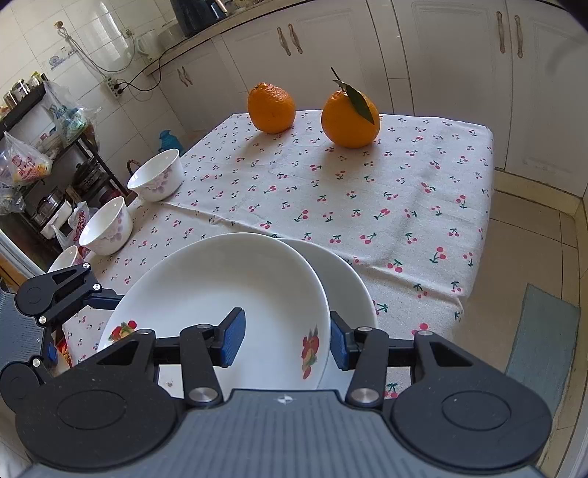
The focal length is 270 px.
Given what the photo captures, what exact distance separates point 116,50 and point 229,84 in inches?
38.47

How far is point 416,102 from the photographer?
812 mm

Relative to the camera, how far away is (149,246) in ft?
1.229

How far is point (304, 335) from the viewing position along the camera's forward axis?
0.478 ft

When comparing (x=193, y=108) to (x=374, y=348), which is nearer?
(x=374, y=348)

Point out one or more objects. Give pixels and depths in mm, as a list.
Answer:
- plate (221, 294): 192 mm
- cherry-print tablecloth (368, 191): 290 mm

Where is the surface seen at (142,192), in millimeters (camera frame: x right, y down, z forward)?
(-238, -101, 409)

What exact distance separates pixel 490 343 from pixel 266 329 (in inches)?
28.72

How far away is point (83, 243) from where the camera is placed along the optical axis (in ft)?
1.214

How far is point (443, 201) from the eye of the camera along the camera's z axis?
24.7 centimetres

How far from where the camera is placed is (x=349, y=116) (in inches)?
11.95

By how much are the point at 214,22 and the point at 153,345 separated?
1.566 meters

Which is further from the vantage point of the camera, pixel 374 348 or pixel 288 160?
pixel 288 160

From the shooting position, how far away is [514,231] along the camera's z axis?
716mm

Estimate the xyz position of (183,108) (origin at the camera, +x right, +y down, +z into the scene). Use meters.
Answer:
(-0.720, -1.034, 1.677)

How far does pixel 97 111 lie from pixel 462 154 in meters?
1.563

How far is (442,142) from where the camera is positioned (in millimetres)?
301

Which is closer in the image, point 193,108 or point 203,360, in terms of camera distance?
point 203,360
